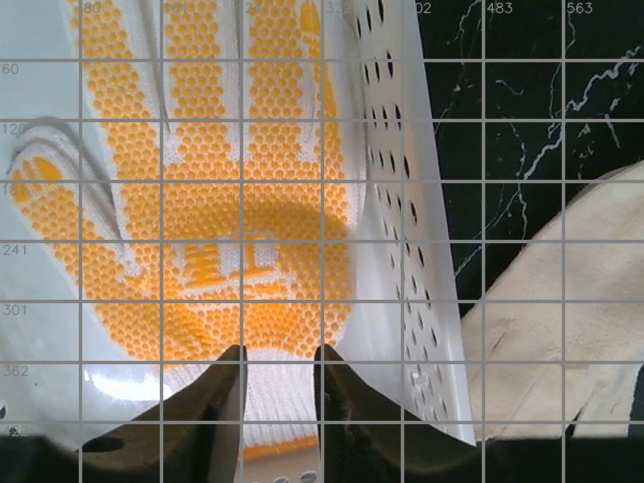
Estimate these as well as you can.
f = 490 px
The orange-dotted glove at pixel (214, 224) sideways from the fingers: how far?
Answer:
29 mm left
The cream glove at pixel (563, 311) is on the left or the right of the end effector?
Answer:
right
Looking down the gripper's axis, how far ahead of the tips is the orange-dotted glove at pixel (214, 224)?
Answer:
about 71 mm
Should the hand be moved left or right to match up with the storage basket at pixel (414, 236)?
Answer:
right
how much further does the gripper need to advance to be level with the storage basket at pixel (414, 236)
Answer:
about 36 mm
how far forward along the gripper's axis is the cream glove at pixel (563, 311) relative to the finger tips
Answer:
about 62 mm
